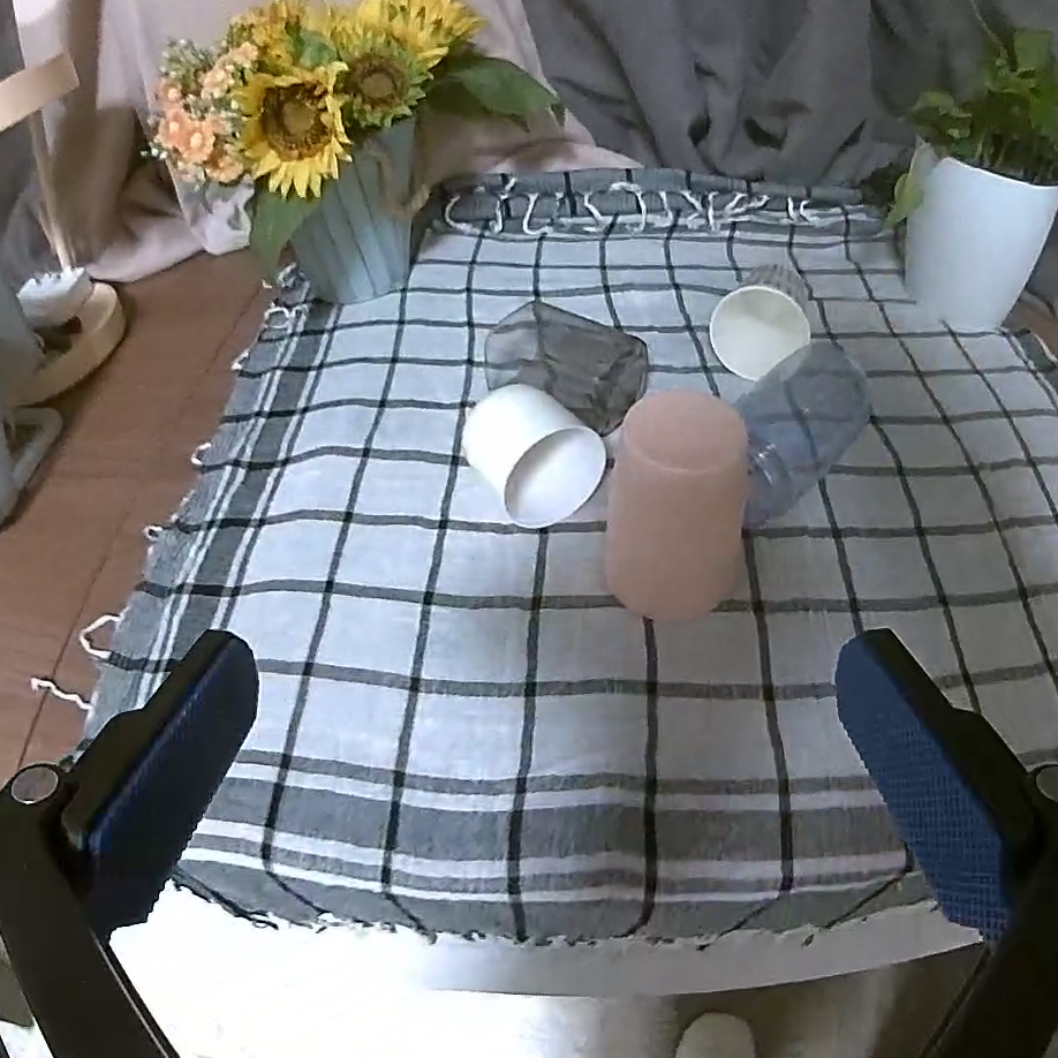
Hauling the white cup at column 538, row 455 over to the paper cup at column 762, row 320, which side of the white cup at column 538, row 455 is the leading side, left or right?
Right.
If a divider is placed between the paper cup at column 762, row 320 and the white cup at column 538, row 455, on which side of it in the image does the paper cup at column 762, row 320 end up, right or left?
Right.
